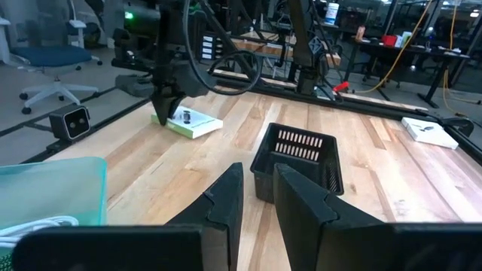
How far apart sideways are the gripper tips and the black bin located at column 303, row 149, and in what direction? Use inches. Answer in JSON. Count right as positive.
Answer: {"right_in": 3.9}
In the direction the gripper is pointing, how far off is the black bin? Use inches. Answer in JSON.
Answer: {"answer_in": 11.4}
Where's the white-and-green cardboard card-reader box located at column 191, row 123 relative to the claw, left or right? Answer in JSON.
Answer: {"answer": "left"}
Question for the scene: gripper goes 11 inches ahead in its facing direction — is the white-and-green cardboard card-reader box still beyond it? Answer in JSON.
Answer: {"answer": true}
